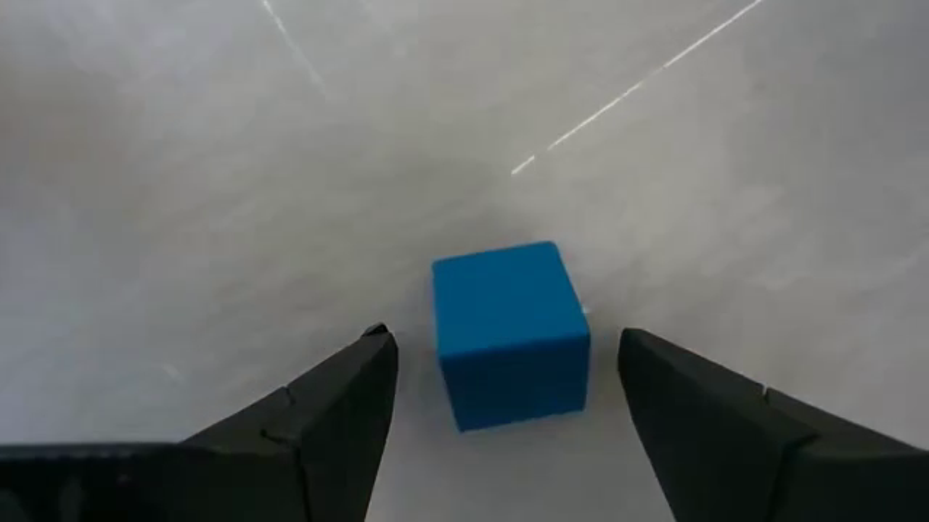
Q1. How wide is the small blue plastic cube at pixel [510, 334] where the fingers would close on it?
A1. About 0.03 m across.

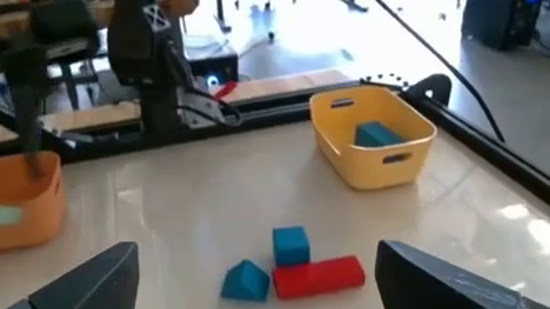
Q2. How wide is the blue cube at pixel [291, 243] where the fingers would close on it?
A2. About 0.03 m across.

